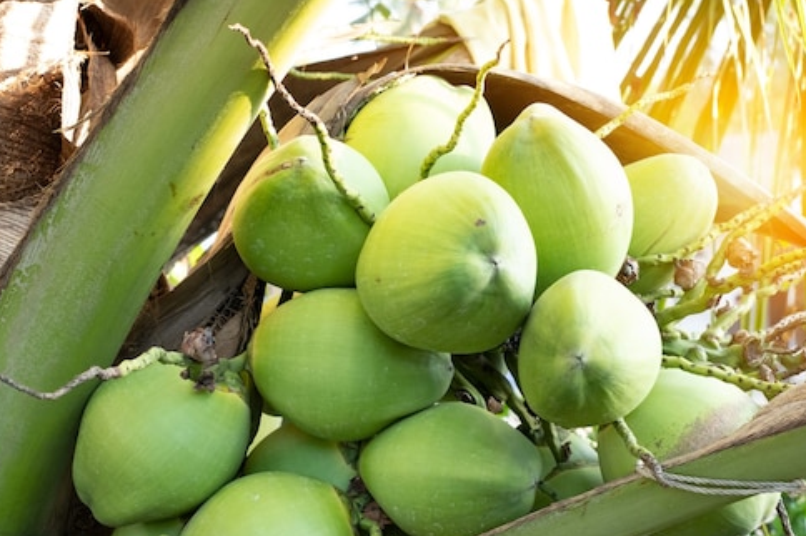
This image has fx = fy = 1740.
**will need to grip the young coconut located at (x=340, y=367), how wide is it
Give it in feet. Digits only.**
0.5

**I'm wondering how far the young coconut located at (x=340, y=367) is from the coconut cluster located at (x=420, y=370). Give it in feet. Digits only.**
0.3

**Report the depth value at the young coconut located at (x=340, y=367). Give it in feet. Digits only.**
6.1

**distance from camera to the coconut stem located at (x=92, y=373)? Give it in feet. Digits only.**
5.9

